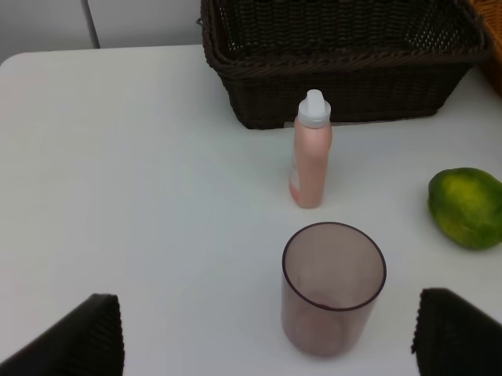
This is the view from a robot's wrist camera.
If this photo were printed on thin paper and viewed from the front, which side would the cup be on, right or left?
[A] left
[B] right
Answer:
B
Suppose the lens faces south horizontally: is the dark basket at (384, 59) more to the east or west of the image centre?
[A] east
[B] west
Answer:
B
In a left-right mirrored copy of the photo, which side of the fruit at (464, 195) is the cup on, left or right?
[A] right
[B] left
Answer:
A
